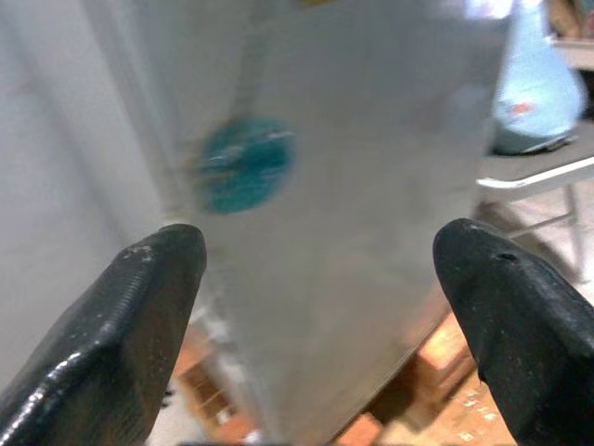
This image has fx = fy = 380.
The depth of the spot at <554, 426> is 61 millimetres.
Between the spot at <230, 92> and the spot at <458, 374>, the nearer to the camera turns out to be the spot at <230, 92>.
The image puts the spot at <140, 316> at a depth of 62 millimetres.
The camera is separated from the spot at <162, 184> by 209 millimetres.
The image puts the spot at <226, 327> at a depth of 301 millimetres.
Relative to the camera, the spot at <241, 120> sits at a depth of 218 millimetres.
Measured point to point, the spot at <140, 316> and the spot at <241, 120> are 173 millimetres apart.
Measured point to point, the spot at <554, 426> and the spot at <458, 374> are 802 millimetres apart.
